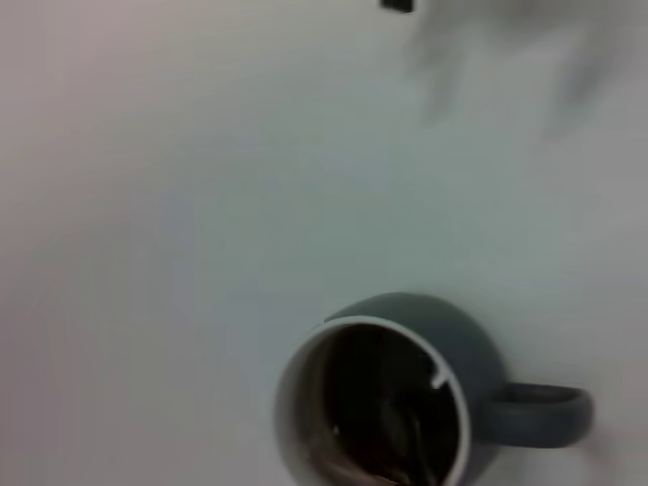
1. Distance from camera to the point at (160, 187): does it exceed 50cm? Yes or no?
no
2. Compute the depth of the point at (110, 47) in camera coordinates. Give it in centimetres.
Maybe 38.4cm.
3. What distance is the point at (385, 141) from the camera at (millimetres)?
I'd say 296mm.
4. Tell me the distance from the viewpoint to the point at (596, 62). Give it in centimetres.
I'd estimate 25.2cm.
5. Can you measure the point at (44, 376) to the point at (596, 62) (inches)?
That's roughly 14.5in.
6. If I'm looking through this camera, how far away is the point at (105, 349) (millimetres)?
Estimated at 390mm.
